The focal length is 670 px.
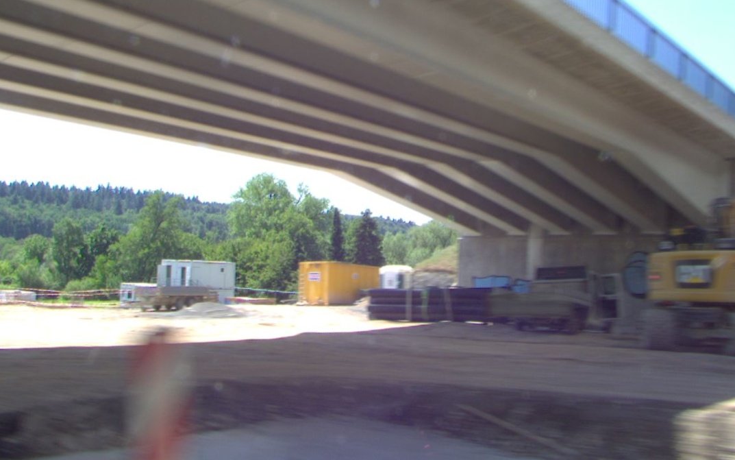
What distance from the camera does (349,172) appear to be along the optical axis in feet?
83.8

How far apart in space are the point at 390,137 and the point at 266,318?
12.1 metres

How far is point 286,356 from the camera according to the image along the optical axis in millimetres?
14755

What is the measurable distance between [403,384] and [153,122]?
41.6 feet

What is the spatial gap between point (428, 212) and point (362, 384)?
727 inches

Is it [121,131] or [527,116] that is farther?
[121,131]

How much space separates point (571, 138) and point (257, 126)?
8.85 metres

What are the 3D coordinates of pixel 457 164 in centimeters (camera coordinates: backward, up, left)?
(-2390, 220, -317)

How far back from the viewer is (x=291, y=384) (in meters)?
10.5

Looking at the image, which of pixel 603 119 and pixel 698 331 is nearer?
pixel 698 331

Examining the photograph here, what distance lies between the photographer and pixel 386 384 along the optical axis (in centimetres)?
1040

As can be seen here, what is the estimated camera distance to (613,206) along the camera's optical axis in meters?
24.9

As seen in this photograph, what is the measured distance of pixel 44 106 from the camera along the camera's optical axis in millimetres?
17357

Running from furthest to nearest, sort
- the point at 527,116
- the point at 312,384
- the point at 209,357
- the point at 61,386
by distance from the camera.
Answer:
the point at 527,116 → the point at 209,357 → the point at 312,384 → the point at 61,386

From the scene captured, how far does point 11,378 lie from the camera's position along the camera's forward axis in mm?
9485

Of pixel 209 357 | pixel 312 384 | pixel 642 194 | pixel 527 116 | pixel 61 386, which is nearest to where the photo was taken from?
pixel 61 386

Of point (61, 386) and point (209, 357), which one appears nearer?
point (61, 386)

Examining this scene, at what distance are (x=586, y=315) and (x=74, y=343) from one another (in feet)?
51.5

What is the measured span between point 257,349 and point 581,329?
43.5ft

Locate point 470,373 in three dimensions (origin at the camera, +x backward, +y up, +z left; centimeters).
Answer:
(-1263, -260, -193)

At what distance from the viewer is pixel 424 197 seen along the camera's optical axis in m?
28.8

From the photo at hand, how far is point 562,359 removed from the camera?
15.9m

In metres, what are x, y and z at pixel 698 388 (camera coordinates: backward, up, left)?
(-11.56, -2.61, -5.66)
